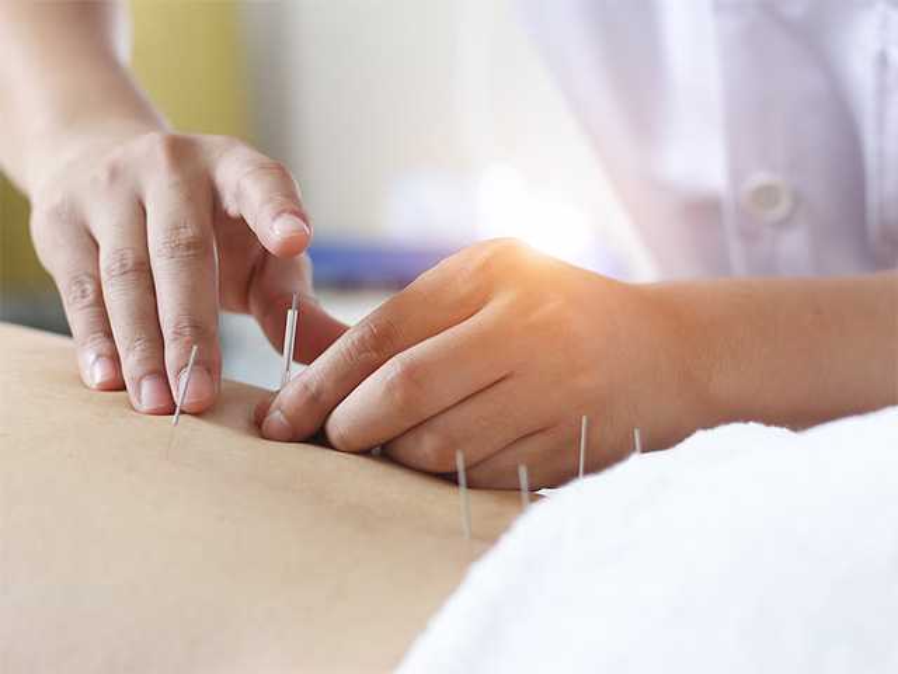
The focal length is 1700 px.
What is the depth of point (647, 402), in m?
0.598
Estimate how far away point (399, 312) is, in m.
0.572
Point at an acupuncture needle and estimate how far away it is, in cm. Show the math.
Position in the image: (289, 340)
Endpoints: (282, 388), (295, 294)
Size in pixels = sqrt((295 - 282)**2 + (388 - 294)**2) = 95 px
Physical size ~ 3.4 cm
Distance = focal length * physical size / size in pixels = 1700 * 3.4 / 95 = 60.8 cm
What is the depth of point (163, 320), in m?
0.602
